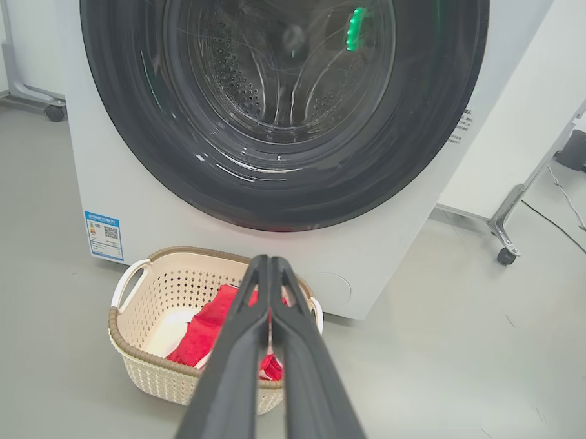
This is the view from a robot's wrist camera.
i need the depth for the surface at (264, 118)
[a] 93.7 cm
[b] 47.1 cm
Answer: [b] 47.1 cm
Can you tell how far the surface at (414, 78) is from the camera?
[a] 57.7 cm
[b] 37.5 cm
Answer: [b] 37.5 cm
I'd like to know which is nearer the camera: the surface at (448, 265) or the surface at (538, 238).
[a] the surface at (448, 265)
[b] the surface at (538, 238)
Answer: [a] the surface at (448, 265)
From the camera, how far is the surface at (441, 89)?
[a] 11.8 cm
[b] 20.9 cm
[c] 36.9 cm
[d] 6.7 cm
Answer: [c] 36.9 cm
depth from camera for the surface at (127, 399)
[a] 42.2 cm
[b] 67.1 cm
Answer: [a] 42.2 cm
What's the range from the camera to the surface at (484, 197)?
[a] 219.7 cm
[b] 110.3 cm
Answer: [b] 110.3 cm
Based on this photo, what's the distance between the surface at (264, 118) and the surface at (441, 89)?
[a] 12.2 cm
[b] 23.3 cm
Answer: [b] 23.3 cm
